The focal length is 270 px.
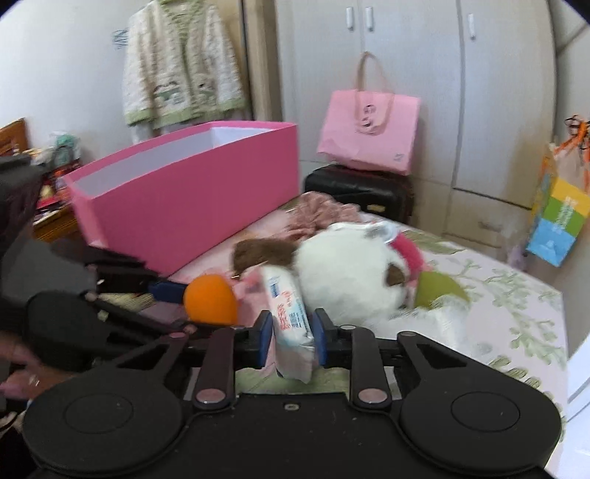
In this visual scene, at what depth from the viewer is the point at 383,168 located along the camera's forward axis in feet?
2.61

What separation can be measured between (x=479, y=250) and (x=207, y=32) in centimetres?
148.1

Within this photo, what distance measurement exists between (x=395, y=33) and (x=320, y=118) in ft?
1.49

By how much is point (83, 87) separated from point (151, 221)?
1570 mm

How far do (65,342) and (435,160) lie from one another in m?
1.02

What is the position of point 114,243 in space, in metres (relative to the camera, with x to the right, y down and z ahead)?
(-0.155, -0.010, 0.206)

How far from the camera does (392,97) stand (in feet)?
2.39

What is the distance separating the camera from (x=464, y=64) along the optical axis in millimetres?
584

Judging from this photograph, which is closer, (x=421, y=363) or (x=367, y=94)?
(x=421, y=363)

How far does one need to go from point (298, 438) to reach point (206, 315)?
0.502 feet

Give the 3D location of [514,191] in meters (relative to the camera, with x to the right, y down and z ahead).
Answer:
(0.774, -0.222, 0.697)

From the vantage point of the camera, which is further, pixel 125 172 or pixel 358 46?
pixel 358 46

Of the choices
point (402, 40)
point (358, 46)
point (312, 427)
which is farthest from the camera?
point (358, 46)

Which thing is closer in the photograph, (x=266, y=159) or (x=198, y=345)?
(x=198, y=345)

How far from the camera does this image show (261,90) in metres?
1.13

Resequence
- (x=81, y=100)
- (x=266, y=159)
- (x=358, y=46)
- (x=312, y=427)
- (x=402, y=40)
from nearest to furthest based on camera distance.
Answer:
1. (x=312, y=427)
2. (x=266, y=159)
3. (x=402, y=40)
4. (x=358, y=46)
5. (x=81, y=100)

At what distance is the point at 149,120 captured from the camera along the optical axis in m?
0.93

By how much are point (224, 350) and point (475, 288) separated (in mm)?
249

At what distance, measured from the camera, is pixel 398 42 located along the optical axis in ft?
2.15

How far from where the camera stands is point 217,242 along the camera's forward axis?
1.013 ft

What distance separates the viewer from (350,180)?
84.0 centimetres

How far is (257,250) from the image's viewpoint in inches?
8.20

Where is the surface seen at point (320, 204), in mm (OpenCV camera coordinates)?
(30, -51, 274)
